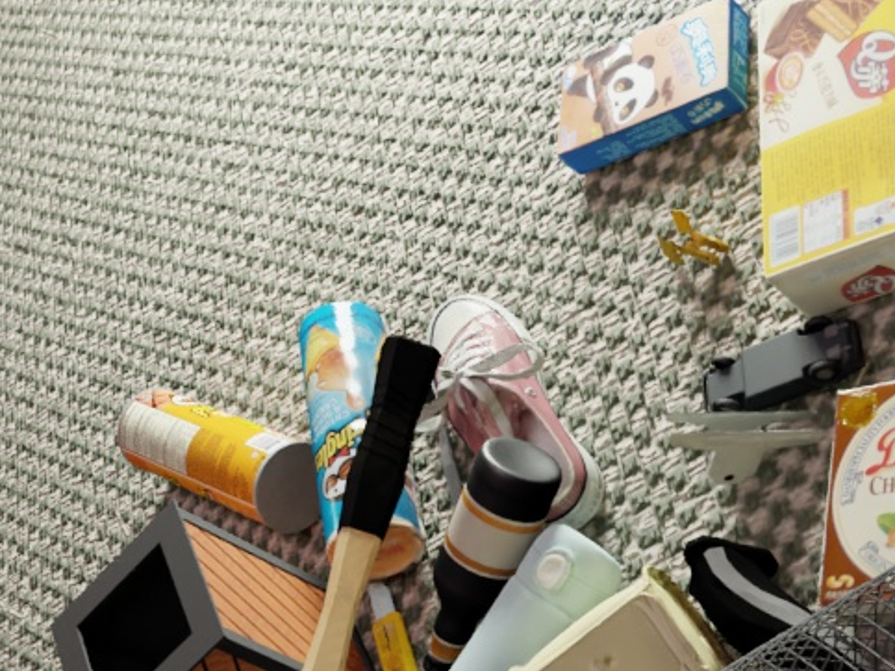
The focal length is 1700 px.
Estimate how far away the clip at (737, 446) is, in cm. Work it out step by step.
Edges: (666, 438), (827, 436)
Actual size across the line of sight ≈ 10.4 cm
Size in pixels = √((827 - 666)² + (438 - 436)²) = 161 px
Depth = focal length · actual size / size in pixels = 1700 · 10.4 / 161 = 109.8 cm
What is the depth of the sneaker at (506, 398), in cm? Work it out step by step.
Edges: (460, 296), (575, 528)
Actual size across the line of sight ≈ 18.7 cm
Size in pixels = √((575 - 460)² + (528 - 296)²) = 259 px
Depth = focal length · actual size / size in pixels = 1700 · 18.7 / 259 = 122.7 cm
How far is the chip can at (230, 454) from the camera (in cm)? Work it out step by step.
Edges: (120, 414), (318, 506)
Actual size across the line of sight ≈ 18.3 cm
Size in pixels = √((318 - 120)² + (506 - 414)²) = 218 px
Depth = focal length · actual size / size in pixels = 1700 · 18.3 / 218 = 142.7 cm
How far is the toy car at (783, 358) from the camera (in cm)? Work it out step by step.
Edges: (703, 396), (862, 338)
Actual size across the line of sight ≈ 11.0 cm
Size in pixels = √((862 - 703)² + (396 - 338)²) = 169 px
Depth = focal length · actual size / size in pixels = 1700 · 11.0 / 169 = 110.7 cm
